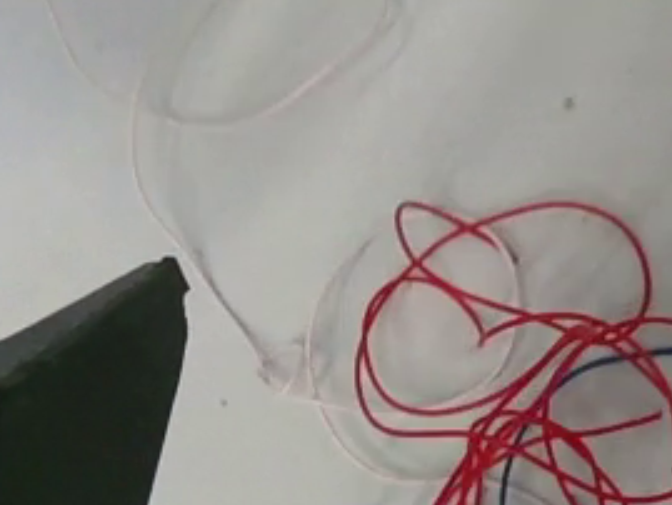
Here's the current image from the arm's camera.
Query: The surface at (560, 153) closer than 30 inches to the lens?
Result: yes
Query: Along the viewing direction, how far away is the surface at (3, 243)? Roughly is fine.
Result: 16 inches
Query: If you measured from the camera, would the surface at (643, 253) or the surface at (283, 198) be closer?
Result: the surface at (643, 253)
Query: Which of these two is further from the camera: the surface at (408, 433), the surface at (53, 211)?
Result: the surface at (53, 211)
